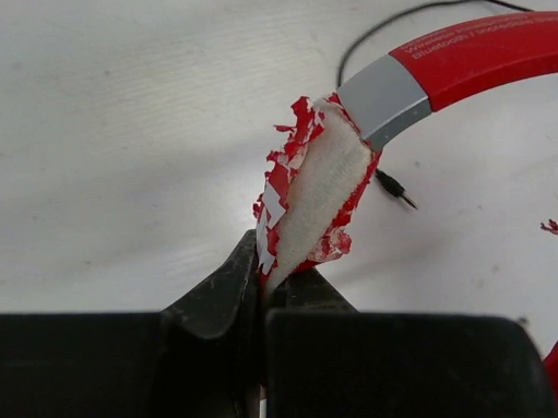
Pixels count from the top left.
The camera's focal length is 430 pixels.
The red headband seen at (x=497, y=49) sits 8.1 cm from the camera.
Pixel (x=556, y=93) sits 29.2 cm from the camera.
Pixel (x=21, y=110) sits 21.2 cm from the camera.
